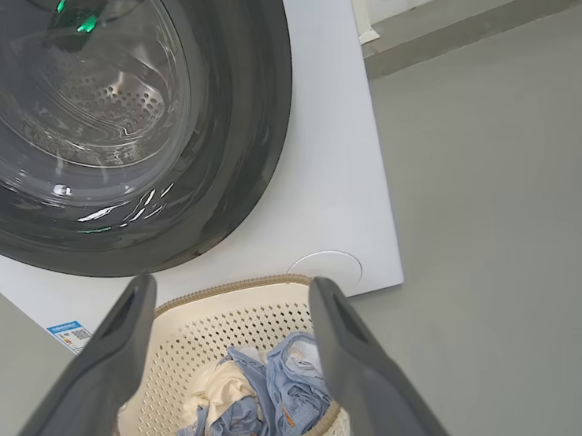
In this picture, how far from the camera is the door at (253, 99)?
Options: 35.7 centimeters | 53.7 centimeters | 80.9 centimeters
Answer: 35.7 centimeters
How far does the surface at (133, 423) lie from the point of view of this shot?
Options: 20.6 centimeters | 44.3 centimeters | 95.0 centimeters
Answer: 44.3 centimeters
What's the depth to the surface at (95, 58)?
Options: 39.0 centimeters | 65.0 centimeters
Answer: 39.0 centimeters
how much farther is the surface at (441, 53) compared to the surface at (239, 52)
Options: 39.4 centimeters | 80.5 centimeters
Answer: 80.5 centimeters
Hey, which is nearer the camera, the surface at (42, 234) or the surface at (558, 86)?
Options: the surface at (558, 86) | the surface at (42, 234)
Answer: the surface at (42, 234)
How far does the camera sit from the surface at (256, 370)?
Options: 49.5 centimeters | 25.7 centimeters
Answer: 49.5 centimeters
